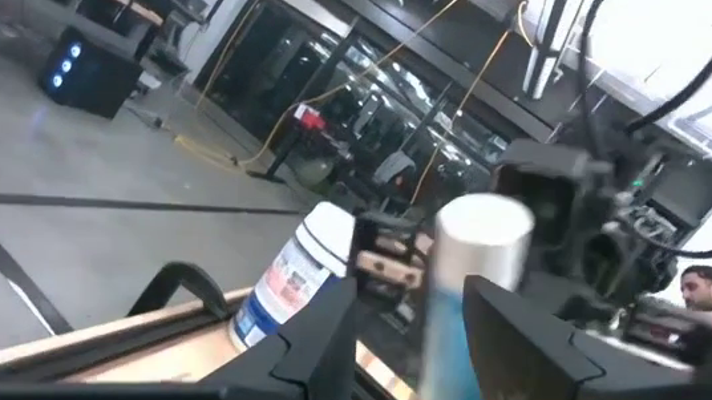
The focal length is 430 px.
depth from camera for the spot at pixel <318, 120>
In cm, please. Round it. 454 centimeters.
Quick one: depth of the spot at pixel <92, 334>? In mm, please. 410 millimeters.
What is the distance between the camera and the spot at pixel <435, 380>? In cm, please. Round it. 13 centimeters.
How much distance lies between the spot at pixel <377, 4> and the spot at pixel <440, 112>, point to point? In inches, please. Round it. 54 inches.
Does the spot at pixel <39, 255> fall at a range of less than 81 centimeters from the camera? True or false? False.
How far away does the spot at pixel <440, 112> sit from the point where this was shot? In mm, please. 4526 millimeters.
